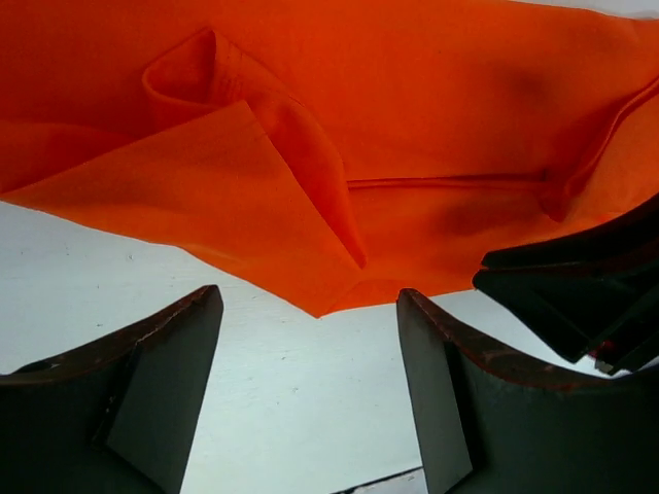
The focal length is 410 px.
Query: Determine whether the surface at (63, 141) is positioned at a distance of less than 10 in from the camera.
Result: Yes.
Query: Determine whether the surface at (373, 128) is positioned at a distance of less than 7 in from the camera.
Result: No.
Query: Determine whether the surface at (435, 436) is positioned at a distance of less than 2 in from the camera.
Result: No.
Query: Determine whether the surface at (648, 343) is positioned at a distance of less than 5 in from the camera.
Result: No.
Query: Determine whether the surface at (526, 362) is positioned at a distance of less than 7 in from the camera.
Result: Yes.
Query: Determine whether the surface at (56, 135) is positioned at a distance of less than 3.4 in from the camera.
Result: No.
